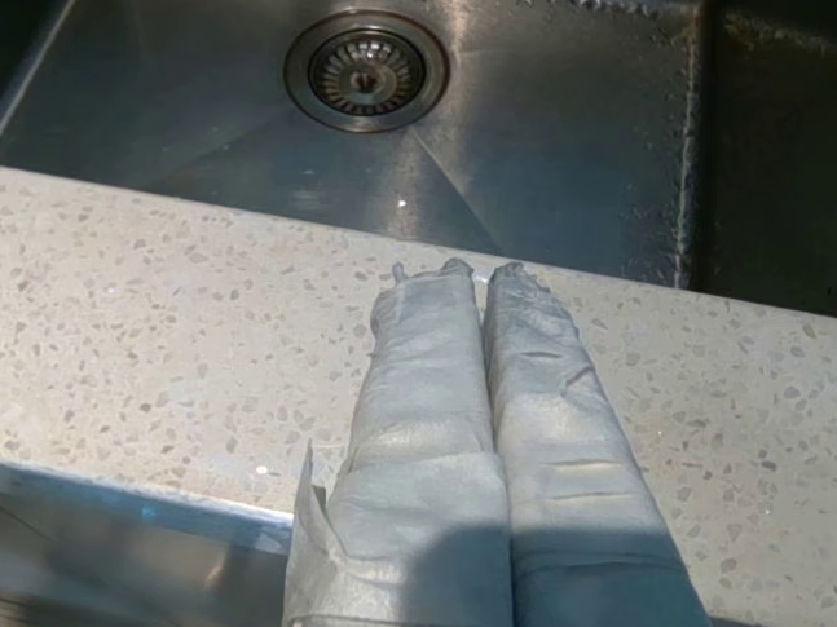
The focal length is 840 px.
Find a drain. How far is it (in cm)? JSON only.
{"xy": [365, 71], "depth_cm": 59.9}
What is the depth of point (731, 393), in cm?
24.3
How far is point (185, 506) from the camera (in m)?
0.229
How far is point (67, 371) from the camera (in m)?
0.248
